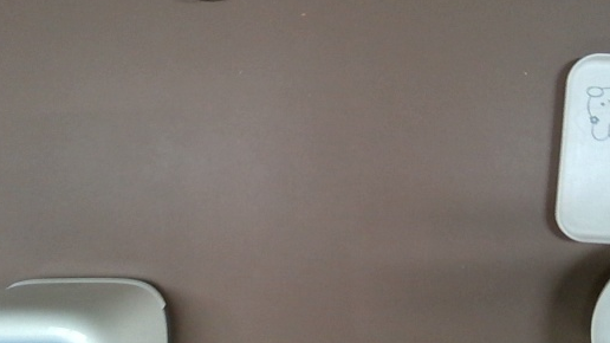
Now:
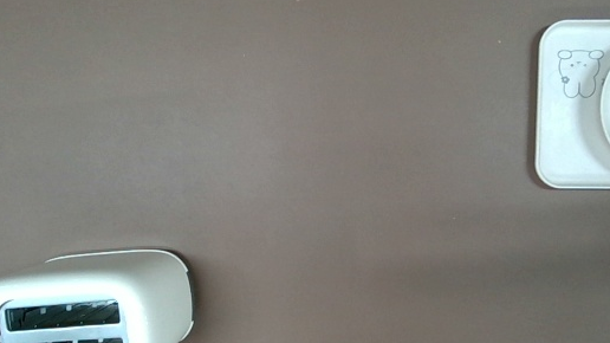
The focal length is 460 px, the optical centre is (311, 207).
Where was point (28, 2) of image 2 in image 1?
[9, 2]
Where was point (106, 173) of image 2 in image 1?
[83, 192]
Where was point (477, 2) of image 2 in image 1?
[501, 29]
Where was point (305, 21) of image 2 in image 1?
[309, 39]
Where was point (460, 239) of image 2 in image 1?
[467, 289]
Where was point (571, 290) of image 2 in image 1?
out of view
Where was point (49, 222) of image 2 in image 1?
[18, 242]
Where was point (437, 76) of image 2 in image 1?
[453, 107]
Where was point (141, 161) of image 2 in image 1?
[121, 181]
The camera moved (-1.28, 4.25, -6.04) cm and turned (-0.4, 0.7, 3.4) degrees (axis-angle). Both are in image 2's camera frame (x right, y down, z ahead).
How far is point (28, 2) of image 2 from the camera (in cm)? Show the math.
Same point in image 1: (9, 2)
Lens distortion: small
Without the rotation = (9, 2) rotated by (0.4, -0.7, -3.4) degrees = (-12, 15)
Disparity in x = -12 - 28 = -40 px
Pixels from centre = -12 - 311 = -323 px
Depth = (focal length * move right - pixels from centre * move ahead) / disparity = (460 * (-1.28) - (-323) * (-6.04)) / (-40) = (-588.8 - 1950.92) / (-40) = -2539.72 / (-40) = 63.5 cm
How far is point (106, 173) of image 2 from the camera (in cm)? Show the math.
Same point in image 1: (83, 192)
Lens distortion: small
Without the rotation = (83, 192) rotated by (0.4, -0.7, -3.4) degrees = (75, 202)
Disparity in x = 75 - 106 = -31 px
Pixels from centre = 75 - 311 = -236 px
Depth = (focal length * move right - pixels from centre * move ahead) / disparity = (460 * (-1.28) - (-236) * (-6.04)) / (-31) = (-588.8 - 1425.44) / (-31) = -2014.24 / (-31) = 65.0 cm
